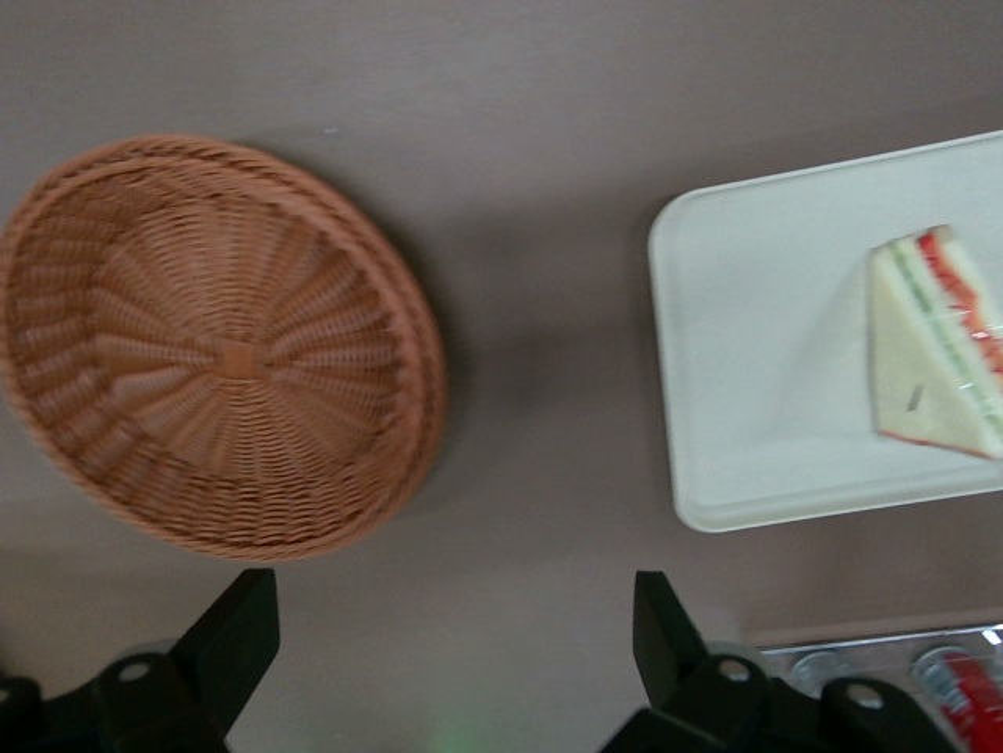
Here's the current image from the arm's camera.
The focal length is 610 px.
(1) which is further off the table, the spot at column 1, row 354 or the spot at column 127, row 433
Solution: spot at column 1, row 354
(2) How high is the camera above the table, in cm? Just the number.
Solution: 40
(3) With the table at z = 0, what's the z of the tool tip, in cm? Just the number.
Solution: 28
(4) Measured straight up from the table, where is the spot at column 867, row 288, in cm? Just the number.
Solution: 0
